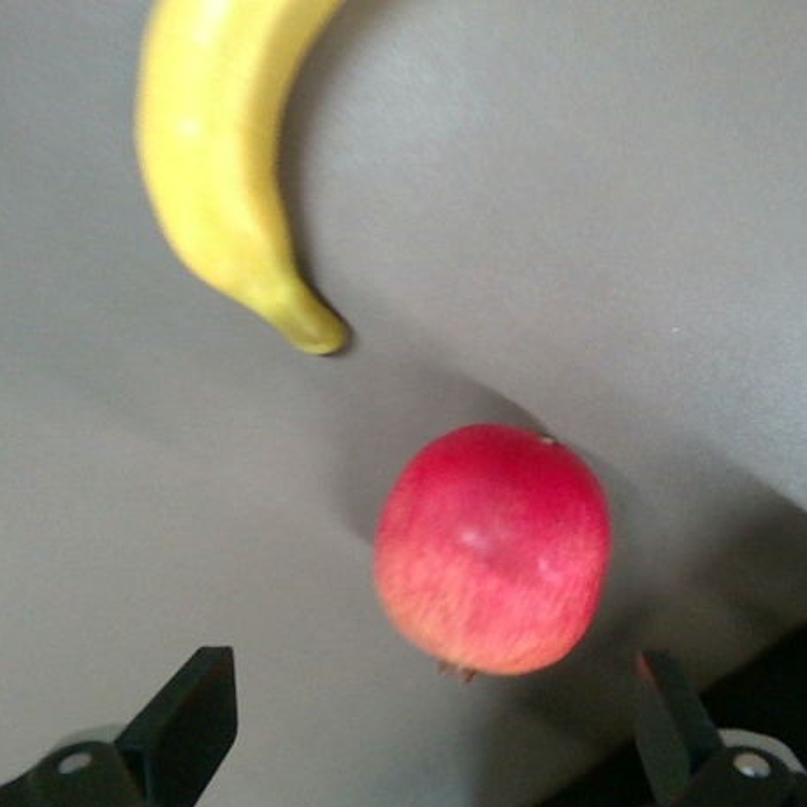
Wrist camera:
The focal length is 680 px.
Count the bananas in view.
one
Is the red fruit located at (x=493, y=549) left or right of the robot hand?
Right
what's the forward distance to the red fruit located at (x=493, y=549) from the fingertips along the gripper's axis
2.6 cm
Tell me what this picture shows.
A yellow banana and a red apple-like fruit lie on a grey surface, with dark gripper fingers at the bottom corners.
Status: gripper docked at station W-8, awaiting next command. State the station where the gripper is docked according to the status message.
W-8
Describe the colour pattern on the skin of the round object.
red with paler, yellowish streaks
